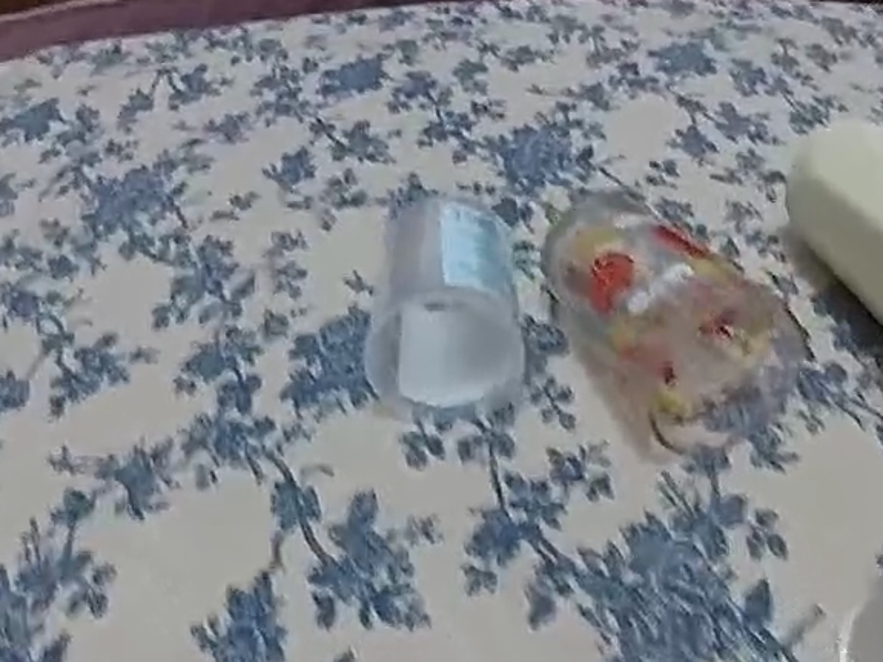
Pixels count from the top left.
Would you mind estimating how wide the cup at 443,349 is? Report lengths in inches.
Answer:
2.0 inches
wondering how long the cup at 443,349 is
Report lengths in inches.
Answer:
3.4 inches
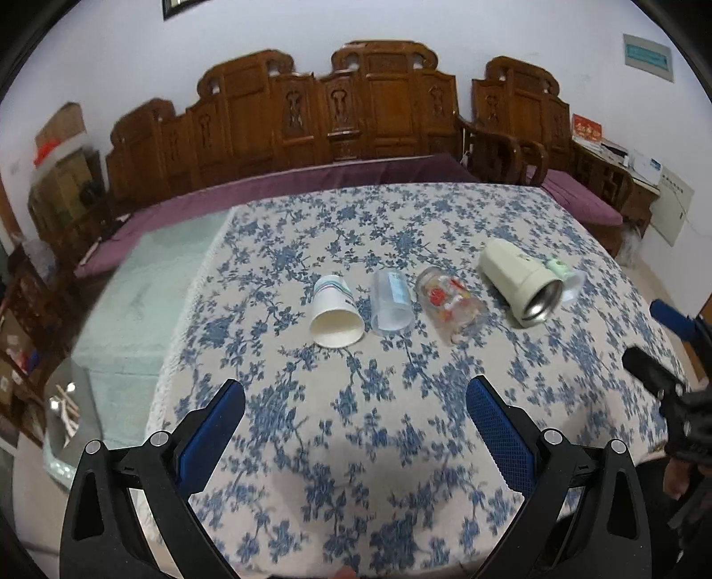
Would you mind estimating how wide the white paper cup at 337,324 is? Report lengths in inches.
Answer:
2.4 inches
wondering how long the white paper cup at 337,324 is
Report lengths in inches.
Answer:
3.9 inches
